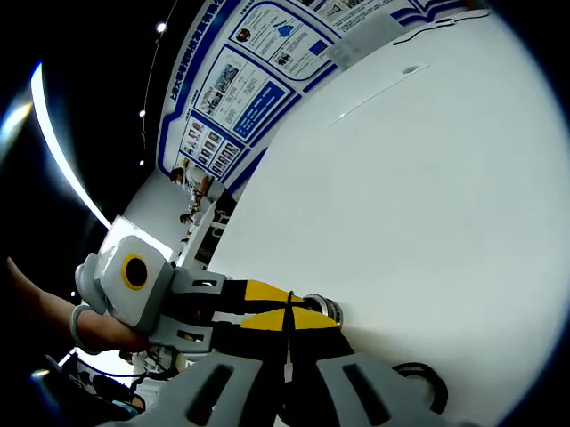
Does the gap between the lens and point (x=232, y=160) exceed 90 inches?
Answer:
yep
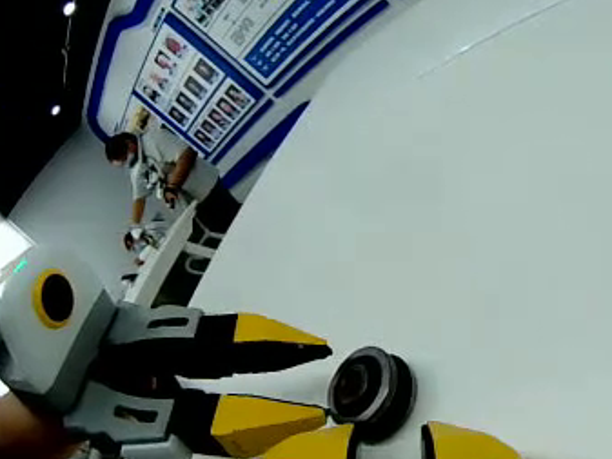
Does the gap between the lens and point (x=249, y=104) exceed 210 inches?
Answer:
nope
